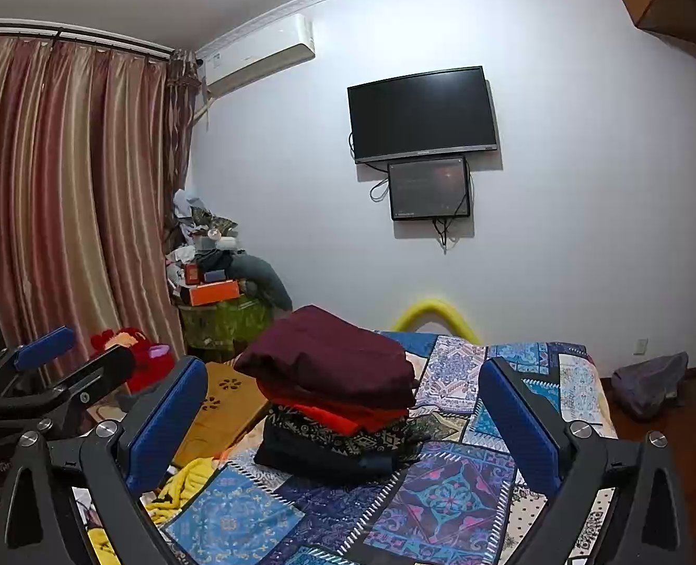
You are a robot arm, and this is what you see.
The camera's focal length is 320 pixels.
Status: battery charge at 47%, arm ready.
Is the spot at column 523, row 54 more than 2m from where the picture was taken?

no

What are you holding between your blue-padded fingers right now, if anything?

Nothing, the gripper is empty

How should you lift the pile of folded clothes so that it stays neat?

Support it from underneath, keeping it level

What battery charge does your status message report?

47%

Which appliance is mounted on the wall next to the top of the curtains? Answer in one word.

Airconditioner

